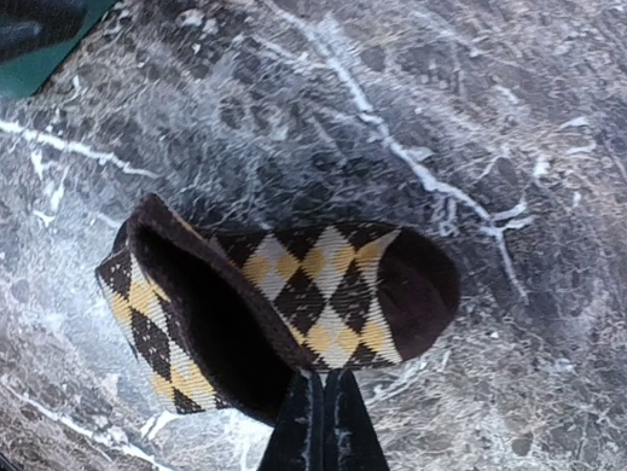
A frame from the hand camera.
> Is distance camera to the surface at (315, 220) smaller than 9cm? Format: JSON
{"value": false}
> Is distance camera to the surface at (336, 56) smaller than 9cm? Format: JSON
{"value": false}
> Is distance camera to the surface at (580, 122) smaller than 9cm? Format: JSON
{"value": false}
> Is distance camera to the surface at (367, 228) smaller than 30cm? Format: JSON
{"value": true}
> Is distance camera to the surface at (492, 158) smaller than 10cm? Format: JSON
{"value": false}
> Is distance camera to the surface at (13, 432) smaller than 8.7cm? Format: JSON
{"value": false}
